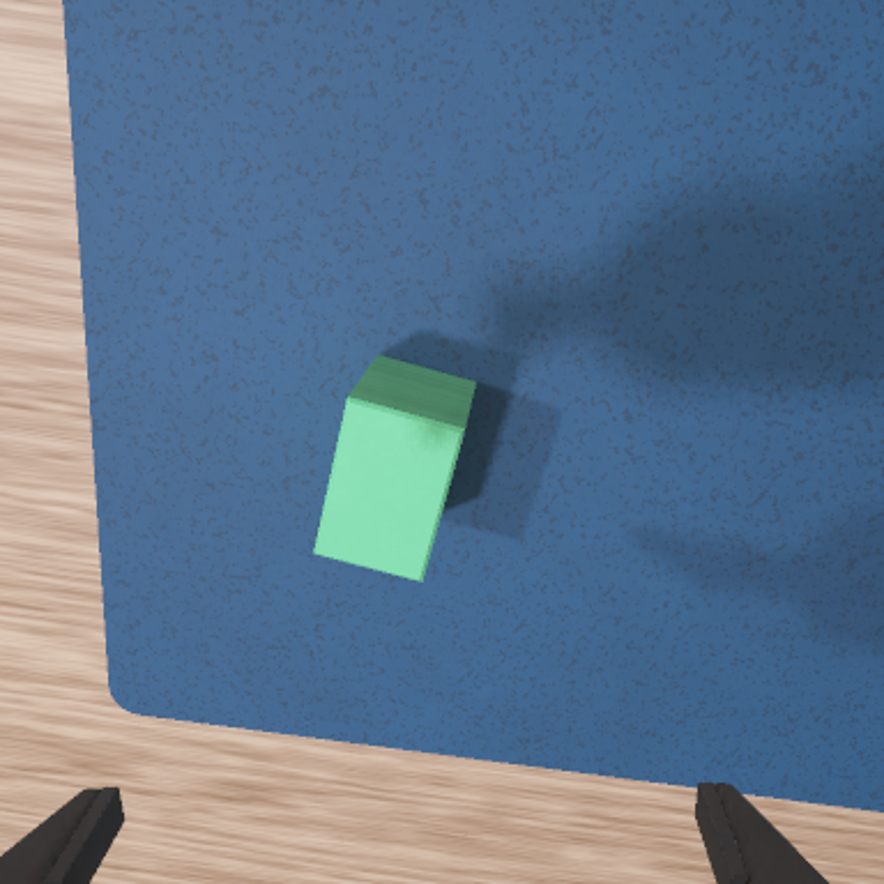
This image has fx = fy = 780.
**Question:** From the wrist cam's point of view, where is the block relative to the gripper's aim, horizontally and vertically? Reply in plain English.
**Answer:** The end effector points straight at the block after shifting 12mm to the left and 12mm up.

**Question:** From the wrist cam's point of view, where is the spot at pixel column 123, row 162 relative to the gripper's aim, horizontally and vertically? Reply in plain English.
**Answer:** The end effector points straight at the spot at pixel column 123, row 162 after shifting 86mm to the left and 83mm up.

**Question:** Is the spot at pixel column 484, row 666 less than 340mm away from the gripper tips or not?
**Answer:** Yes

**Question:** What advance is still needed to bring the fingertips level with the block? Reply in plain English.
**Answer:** Counting only the direction the gripper points, the block is ahead of the jaw tips by 95mm.

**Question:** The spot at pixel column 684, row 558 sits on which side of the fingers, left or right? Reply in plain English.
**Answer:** The side of the gripper that the spot at pixel column 684, row 558 is on is the right.

